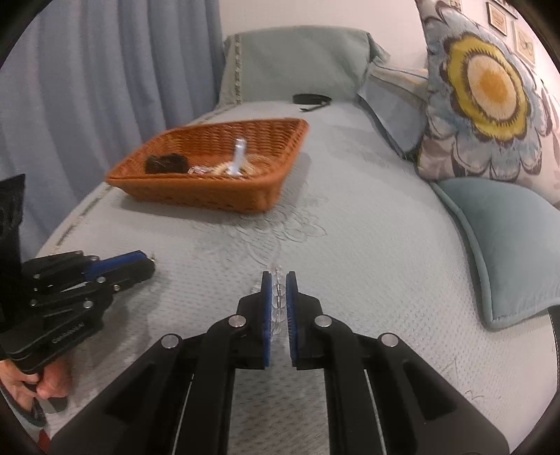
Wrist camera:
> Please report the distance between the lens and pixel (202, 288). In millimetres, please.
174 mm
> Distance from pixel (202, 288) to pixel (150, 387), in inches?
5.4 in
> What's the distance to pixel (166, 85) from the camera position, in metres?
0.662 m
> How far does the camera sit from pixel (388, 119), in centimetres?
47.8 cm
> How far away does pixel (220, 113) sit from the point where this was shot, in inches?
31.1 in
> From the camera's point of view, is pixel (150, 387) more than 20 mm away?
yes
